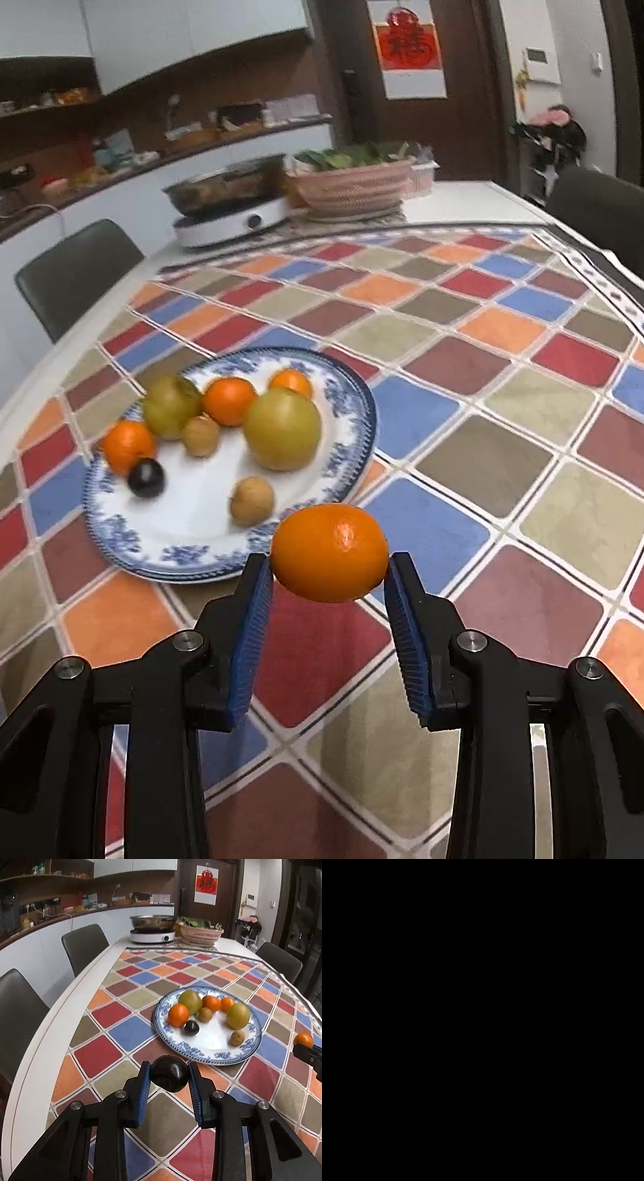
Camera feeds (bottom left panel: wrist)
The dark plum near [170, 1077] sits 100 millimetres from the camera.
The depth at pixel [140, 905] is 1474 millimetres.
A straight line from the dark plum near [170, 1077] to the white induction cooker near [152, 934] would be 725 millimetres long.
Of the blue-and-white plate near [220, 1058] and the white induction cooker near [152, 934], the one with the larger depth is the white induction cooker.
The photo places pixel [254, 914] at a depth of 1570 millimetres.
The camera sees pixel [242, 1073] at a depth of 207 millimetres.
